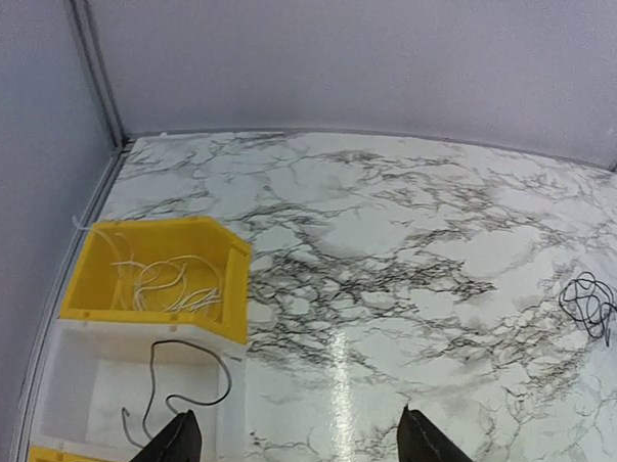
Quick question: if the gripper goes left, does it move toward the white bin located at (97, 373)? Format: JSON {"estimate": true}
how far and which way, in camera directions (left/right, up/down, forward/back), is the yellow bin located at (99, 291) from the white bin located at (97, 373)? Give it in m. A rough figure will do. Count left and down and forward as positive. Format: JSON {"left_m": 0.00, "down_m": -0.09, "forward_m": 0.02}
